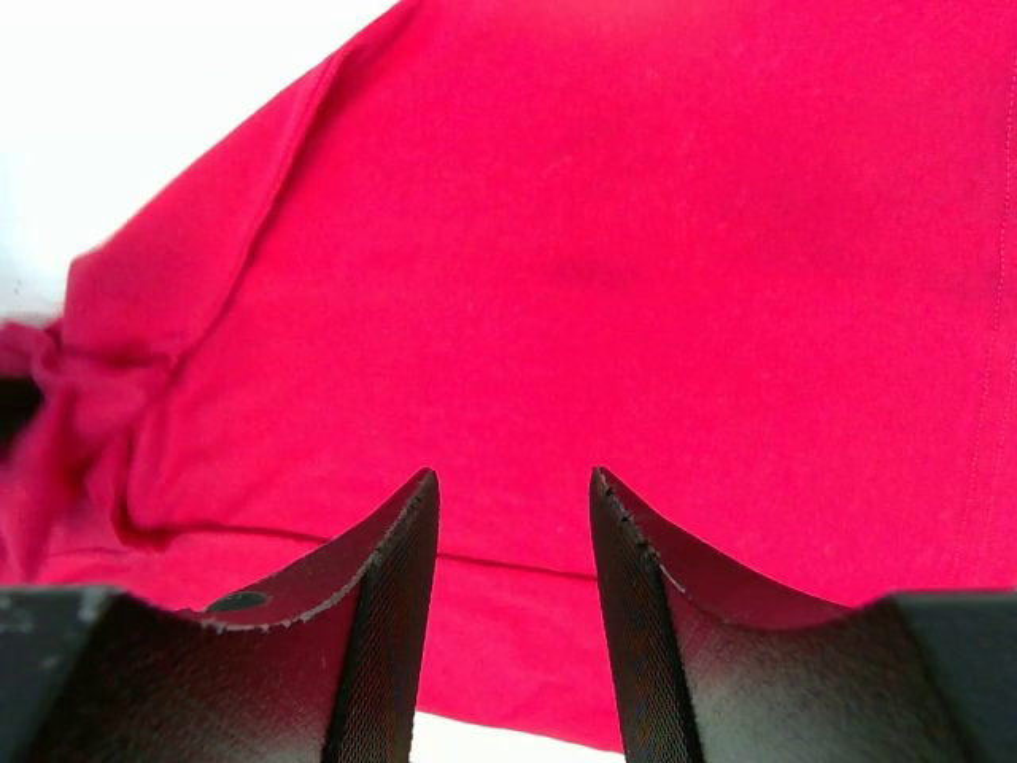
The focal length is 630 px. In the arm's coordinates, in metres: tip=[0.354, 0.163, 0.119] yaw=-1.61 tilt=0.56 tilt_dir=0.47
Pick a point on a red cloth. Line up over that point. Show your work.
Red cloth: pixel (690, 247)
Going straight down, the gripper lands at: (598, 337)
Error right in the picture ~ 0.032 m
Error up in the picture ~ 0.036 m
Picture right, in the arm's axes = (cos(yaw), sin(yaw)) = (cos(-1.61), sin(-1.61)) = (-0.039, -0.999)
Picture up, in the arm's axes = (-sin(yaw), cos(yaw)) = (0.999, -0.039)
Move = error right * picture right + error up * picture up = 0.032 * (-0.039, -0.999) + 0.036 * (0.999, -0.039) = (0.035, -0.033) m
Target = tip + move = (0.354, 0.163) + (0.035, -0.033) = (0.389, 0.130) m
Length of the move = sqrt(0.035**2 + (-0.033)**2) = 0.048 m
Lined up already (within 0.02 m)? 0.048 >= 0.02, so no
